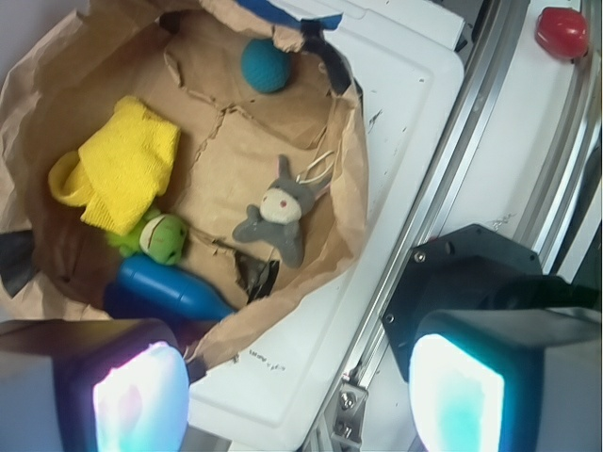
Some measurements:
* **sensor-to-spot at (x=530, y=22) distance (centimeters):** 28.3
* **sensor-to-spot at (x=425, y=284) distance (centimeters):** 26.3
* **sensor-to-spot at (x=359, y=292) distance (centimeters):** 27.6
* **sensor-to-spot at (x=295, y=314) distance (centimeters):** 27.7
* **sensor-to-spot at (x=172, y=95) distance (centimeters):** 26.2
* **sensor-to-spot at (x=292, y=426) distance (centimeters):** 28.3
